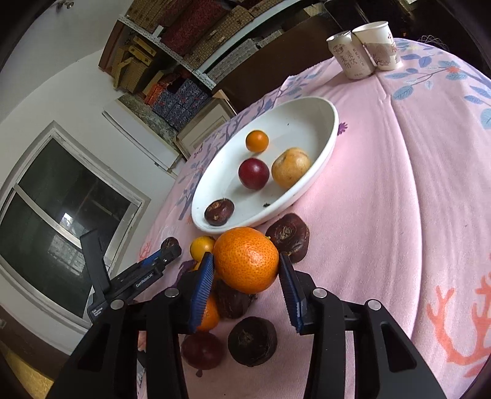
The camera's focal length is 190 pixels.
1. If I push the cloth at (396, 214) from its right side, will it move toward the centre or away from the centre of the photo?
Toward the centre.
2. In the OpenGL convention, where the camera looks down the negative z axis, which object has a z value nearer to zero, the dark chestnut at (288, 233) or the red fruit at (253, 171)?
The dark chestnut.
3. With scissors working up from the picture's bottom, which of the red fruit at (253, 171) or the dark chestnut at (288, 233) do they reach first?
The dark chestnut.
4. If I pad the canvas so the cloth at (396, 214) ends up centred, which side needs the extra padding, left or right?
Right.
